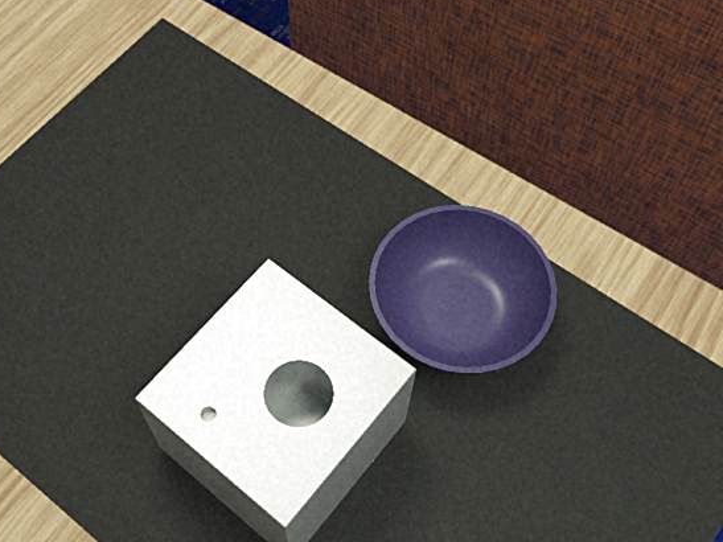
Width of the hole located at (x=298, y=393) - 32 millimetres
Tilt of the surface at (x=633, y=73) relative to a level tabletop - 90°
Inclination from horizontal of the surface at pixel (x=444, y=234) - 55°
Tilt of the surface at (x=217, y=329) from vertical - 90°
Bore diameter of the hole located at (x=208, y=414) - 7 millimetres
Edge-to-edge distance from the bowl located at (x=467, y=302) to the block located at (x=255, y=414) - 19 millimetres
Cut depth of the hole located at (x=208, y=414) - 7 millimetres
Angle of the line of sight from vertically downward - 27°
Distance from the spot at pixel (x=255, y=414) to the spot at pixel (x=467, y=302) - 155 millimetres
